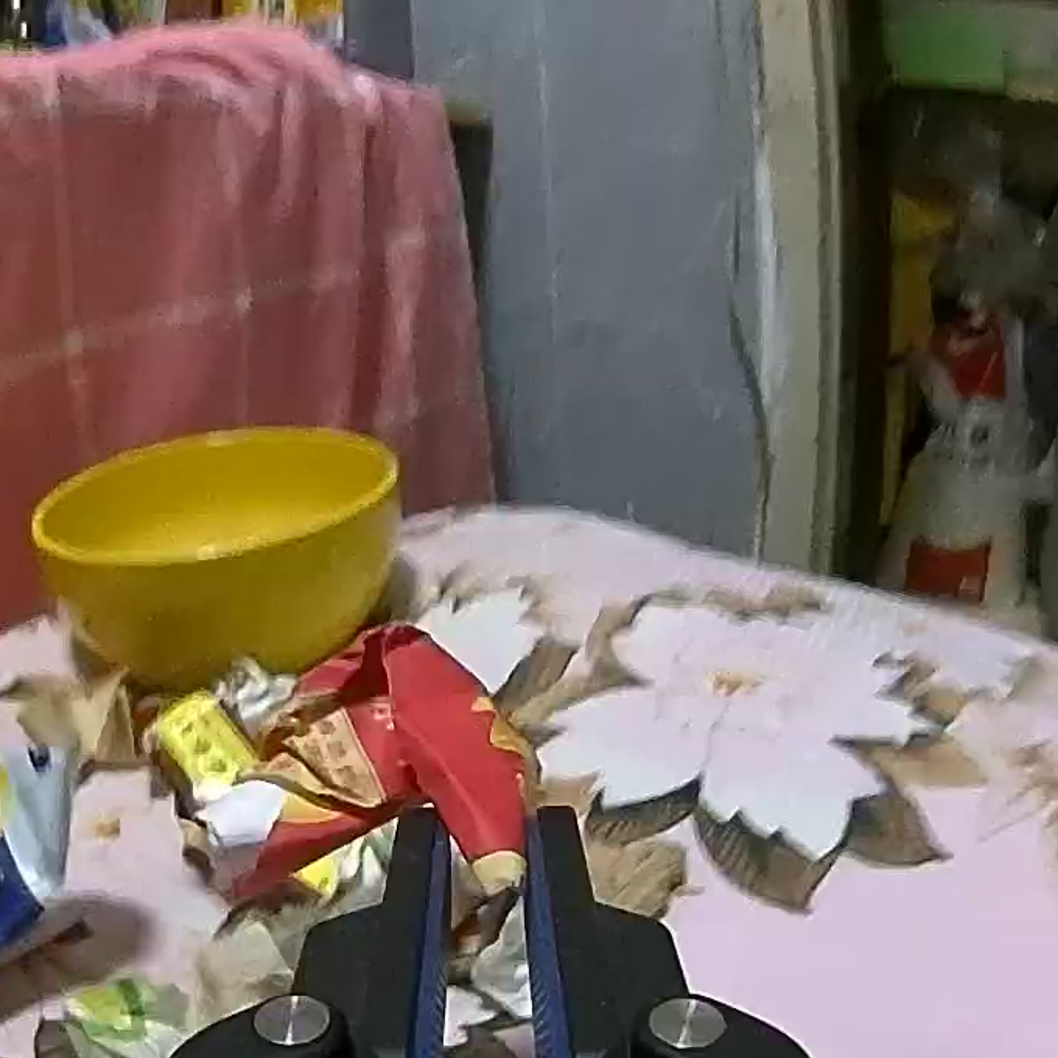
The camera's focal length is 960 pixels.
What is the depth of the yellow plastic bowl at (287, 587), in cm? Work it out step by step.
Physical size ~ 12.1 cm
Edges: (47, 582), (396, 531)
Size in pixels = sqrt((396 - 47)**2 + (582 - 531)**2) = 353 px
Depth = focal length * physical size / size in pixels = 960 * 12.1 / 353 = 32.9 cm
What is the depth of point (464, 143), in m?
0.687
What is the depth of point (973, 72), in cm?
135.7
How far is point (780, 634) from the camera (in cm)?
28.8
